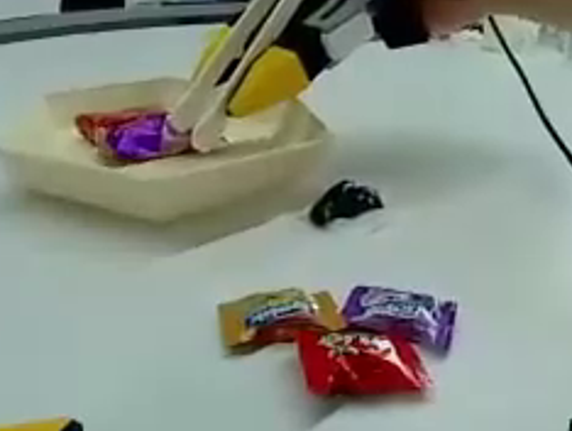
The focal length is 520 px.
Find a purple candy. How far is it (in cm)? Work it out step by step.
Pixel: (419, 319)
Edges: (345, 301), (454, 329)
Span in the image = √((454 − 345)² + (329 − 301)²) = 113 px
True span ≈ 4.4 cm
Depth = focal length × true span / span in the image = 520 × 4.4 / 113 = 20.2 cm
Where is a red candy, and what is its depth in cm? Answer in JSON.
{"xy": [343, 363], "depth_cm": 15.9}
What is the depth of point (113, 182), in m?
0.233
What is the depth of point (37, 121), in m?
0.322
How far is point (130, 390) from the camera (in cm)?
15.1
